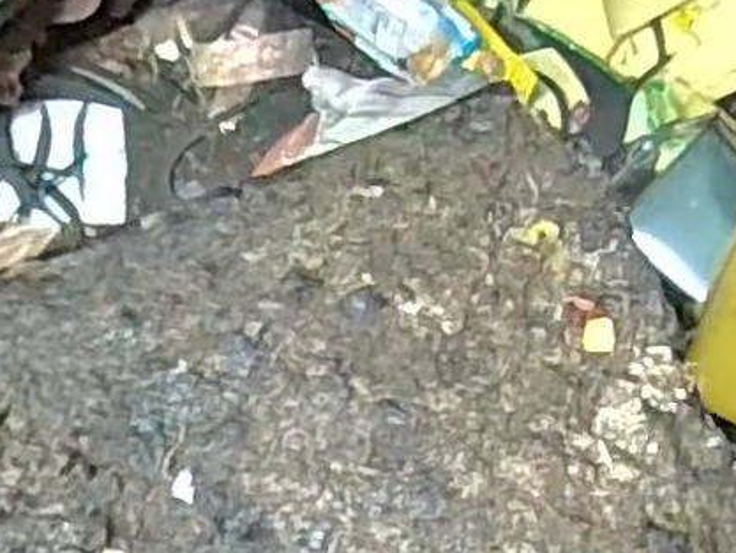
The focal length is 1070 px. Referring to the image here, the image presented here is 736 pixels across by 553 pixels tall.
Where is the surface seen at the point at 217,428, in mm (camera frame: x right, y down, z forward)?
(-39, 40, 281)

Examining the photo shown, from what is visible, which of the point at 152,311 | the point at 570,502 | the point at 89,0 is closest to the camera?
the point at 570,502

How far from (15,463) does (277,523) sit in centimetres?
6.8

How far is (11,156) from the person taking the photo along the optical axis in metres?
0.731

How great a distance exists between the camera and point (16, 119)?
2.389ft

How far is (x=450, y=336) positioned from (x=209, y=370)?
6.4 centimetres

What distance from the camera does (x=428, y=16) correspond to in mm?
708

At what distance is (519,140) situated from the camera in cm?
29.3

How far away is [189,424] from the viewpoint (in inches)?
11.10

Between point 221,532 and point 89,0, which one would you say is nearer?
point 221,532

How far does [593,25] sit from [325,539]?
0.542 metres

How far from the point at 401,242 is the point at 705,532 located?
11.0 cm

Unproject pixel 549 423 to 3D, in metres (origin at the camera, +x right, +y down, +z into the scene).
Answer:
(0.047, 0.038, 0.273)

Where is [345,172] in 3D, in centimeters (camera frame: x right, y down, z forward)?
(-0.6, -2.9, 30.1)

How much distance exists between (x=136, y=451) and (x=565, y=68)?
0.530 meters

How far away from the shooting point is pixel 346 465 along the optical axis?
10.85 inches

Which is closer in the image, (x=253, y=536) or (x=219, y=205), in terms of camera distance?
(x=253, y=536)

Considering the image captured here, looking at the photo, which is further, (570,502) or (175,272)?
(175,272)

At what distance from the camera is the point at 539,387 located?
27.7 centimetres

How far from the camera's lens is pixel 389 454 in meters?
0.276

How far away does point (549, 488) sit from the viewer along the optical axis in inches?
10.54

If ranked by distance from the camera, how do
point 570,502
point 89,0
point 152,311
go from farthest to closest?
1. point 89,0
2. point 152,311
3. point 570,502

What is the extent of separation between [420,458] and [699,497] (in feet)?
0.236
